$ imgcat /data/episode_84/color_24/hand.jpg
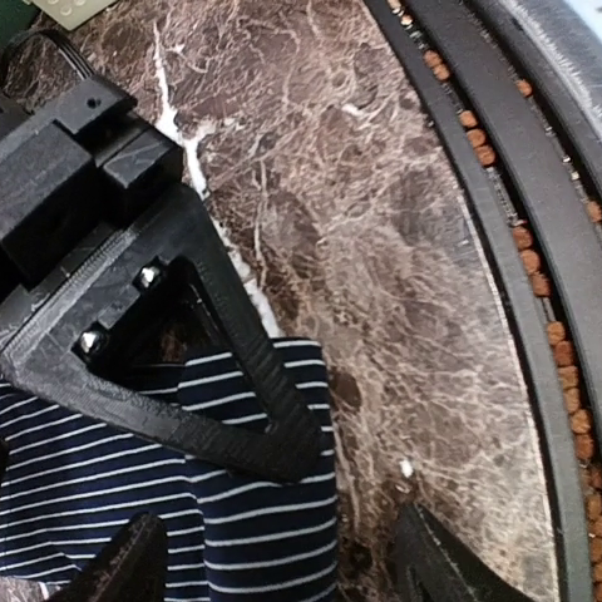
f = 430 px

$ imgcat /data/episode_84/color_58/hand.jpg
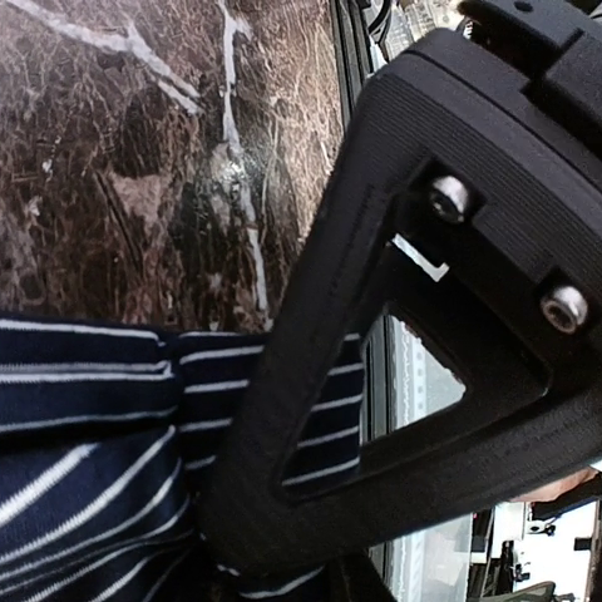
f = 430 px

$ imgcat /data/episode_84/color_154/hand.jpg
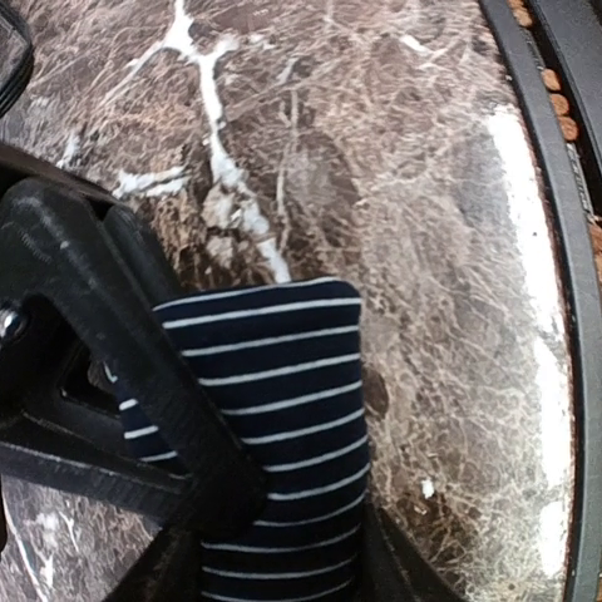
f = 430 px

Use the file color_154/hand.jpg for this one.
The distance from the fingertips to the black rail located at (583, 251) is 106 mm.
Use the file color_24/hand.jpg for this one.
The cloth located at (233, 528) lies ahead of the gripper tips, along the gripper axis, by 6 mm.
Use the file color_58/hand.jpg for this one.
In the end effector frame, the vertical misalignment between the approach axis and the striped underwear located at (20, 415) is 51 mm up.
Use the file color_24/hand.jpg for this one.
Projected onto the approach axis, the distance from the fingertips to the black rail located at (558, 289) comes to 44 mm.
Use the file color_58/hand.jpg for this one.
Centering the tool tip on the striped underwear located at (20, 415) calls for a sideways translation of 37 mm left.
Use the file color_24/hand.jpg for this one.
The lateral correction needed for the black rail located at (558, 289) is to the right.
